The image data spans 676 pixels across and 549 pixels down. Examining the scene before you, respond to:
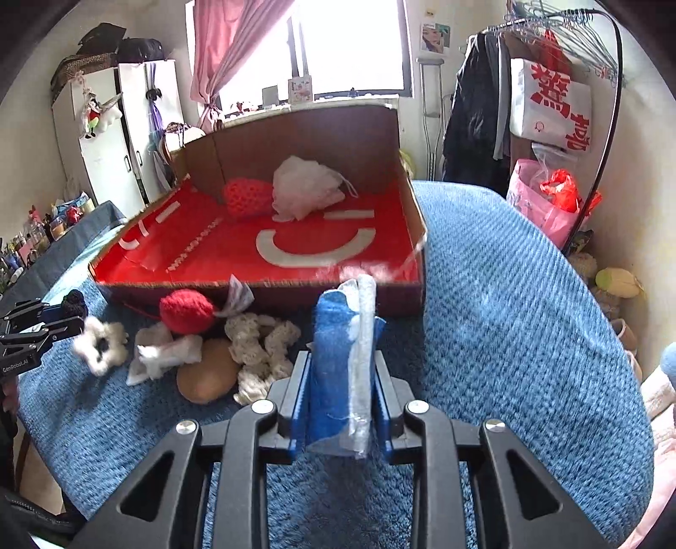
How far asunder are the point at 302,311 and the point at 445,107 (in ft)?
6.043

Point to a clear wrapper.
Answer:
(342, 351)

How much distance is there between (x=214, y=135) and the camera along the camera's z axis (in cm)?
32.7

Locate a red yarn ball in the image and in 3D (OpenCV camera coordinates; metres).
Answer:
(186, 311), at (-0.099, 0.011, 0.147)

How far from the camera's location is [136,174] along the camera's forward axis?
1.236m

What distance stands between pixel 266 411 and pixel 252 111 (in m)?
2.249

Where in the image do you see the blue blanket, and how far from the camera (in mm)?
(528, 317), 171 mm

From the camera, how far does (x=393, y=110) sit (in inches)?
10.52

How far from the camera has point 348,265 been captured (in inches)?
9.40

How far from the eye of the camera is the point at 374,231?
284 mm

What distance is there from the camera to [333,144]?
1.080ft

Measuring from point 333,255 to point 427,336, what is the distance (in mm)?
126

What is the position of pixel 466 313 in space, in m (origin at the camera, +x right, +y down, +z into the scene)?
(0.099, 0.015, 0.184)

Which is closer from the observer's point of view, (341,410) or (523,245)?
(341,410)

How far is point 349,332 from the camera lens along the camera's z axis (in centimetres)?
10.2

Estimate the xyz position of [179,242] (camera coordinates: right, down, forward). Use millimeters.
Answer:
(-230, -73, 319)

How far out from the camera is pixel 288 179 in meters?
0.304

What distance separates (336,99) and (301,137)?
5.401ft

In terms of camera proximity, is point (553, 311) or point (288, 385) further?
point (553, 311)
